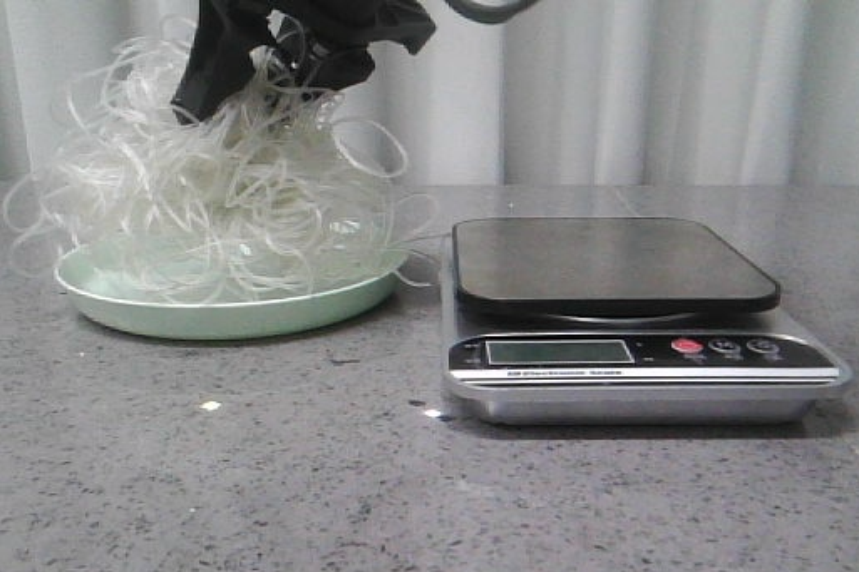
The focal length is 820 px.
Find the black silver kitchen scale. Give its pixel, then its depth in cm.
(598, 318), 34.0 cm
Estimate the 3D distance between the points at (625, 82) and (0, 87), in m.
0.611
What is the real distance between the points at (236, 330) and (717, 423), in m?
0.212
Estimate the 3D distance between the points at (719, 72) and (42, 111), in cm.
62.7
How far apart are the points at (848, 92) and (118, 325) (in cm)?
72.9
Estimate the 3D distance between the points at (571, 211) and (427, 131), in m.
0.167
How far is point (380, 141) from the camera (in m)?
0.803
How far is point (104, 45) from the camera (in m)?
0.747
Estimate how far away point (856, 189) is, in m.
0.819
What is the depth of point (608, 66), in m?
0.731
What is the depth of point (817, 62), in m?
0.786
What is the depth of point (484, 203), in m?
0.766
